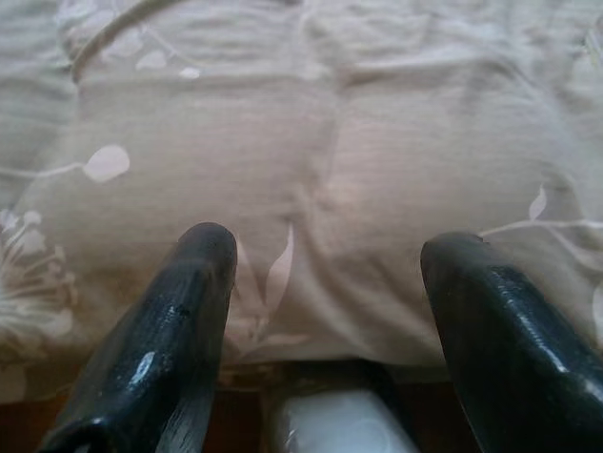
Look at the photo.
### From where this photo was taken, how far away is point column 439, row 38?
about 23.8 cm

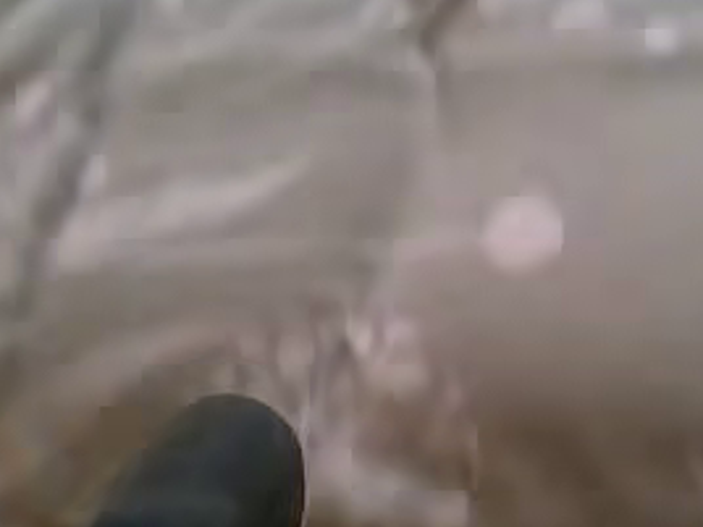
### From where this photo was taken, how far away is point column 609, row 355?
about 27.9 cm

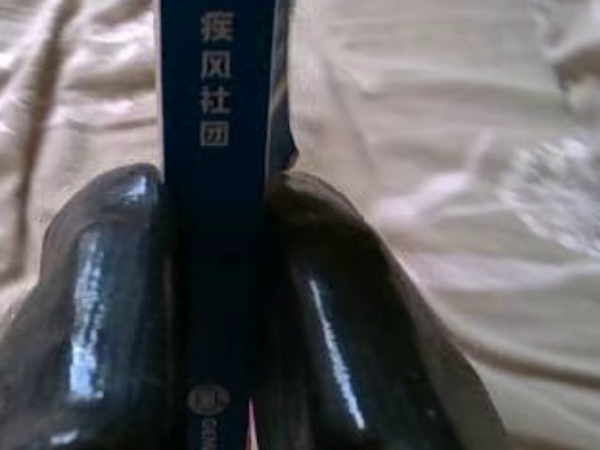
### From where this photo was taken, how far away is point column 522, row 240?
about 33.4 cm

